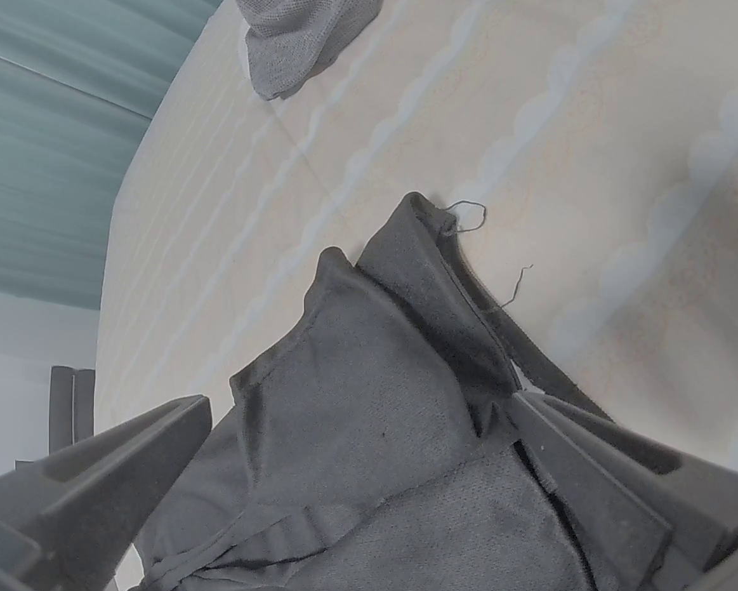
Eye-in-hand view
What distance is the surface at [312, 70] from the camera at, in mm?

257mm

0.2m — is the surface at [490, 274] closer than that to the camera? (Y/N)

Y

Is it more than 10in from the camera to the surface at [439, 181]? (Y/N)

N

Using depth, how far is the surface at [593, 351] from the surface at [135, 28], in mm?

1651mm

